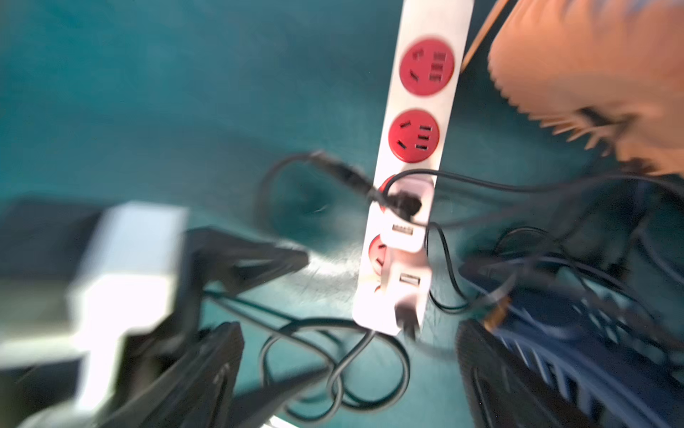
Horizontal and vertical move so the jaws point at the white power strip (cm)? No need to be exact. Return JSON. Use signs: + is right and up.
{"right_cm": 7, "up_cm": 12}

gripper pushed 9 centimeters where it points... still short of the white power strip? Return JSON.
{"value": true}

